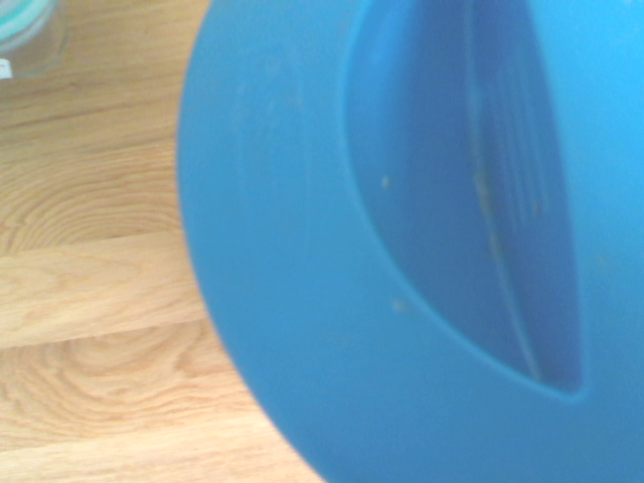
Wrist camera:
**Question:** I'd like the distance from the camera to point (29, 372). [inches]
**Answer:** Its depth is about 13 in.

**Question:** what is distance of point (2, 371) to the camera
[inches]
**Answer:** It's roughly 13 in from the lens.

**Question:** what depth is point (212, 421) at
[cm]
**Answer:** Estimated at 32 cm.

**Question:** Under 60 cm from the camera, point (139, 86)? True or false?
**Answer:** True

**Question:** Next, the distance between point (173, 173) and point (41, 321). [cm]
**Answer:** Best guess: 10 cm.

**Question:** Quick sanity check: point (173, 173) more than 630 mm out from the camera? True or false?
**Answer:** False

